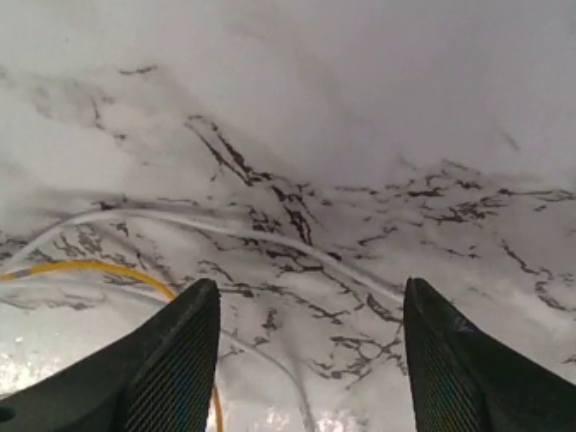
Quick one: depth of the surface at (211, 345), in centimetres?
Roughly 13.6 centimeters
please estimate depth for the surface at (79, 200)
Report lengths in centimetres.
Roughly 16.0 centimeters
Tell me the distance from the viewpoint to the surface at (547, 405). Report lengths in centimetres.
Roughly 7.8 centimeters
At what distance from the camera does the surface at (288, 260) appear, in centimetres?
Roughly 16.4 centimeters
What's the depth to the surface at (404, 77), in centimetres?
Roughly 15.1 centimeters
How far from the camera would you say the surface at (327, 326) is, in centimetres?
Roughly 16.8 centimeters
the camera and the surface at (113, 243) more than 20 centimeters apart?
No
